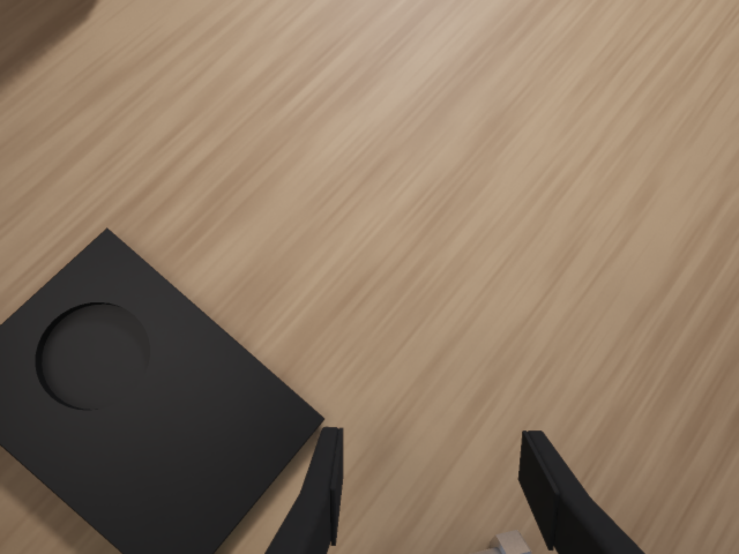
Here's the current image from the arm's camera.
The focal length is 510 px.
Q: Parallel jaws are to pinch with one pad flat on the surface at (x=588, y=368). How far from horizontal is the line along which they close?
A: 90°.
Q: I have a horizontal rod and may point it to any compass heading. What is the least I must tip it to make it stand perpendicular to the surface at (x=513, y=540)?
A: 30°.
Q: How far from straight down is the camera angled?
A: 15°.
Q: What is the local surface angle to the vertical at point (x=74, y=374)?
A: 90°.
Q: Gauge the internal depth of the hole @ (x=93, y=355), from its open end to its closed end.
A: 0.005 m.
